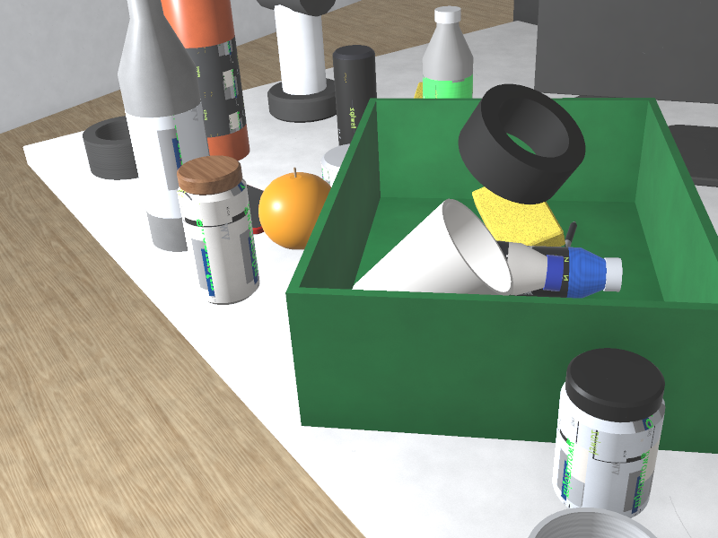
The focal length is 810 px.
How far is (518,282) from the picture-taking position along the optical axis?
670 mm

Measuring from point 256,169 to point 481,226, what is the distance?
0.485 metres

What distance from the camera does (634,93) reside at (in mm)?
984

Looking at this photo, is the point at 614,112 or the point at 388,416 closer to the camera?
the point at 388,416

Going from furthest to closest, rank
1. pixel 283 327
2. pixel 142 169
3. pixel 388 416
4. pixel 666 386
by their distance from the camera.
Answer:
pixel 142 169 > pixel 283 327 > pixel 388 416 > pixel 666 386

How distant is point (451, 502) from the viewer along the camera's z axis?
1.782 ft

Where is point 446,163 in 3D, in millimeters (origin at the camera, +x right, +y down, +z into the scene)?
(98, -118, 911)

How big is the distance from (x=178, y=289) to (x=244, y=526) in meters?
0.947

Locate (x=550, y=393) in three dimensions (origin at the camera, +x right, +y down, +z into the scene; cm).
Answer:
(13.3, 8.6, 56.4)

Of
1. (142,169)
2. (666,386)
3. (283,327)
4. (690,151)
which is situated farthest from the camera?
(690,151)

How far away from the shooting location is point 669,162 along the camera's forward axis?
72.5 cm

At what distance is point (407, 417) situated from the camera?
59.6 centimetres

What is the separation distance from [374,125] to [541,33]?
26.5 cm

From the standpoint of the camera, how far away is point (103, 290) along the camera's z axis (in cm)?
241.8

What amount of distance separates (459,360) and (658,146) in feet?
1.173

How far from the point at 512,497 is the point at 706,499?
0.126 meters

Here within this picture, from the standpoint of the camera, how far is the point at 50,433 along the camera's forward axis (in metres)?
1.878

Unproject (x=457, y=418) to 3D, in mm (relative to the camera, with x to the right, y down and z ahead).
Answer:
(71, 108, 589)

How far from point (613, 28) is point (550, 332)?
55.6 cm

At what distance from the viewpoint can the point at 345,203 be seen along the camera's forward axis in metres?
0.727

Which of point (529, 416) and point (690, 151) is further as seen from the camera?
point (690, 151)

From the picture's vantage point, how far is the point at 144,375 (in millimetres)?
2049
